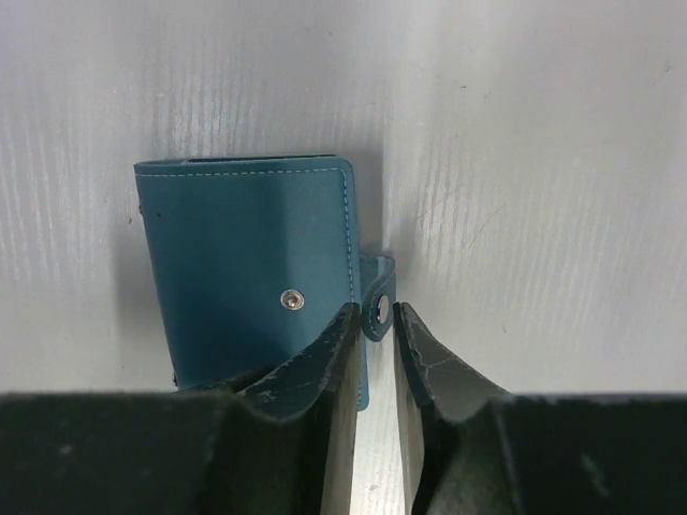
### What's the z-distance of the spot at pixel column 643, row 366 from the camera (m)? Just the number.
0.197

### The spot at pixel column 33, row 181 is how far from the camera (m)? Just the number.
0.185

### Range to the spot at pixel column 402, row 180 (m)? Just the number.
0.179

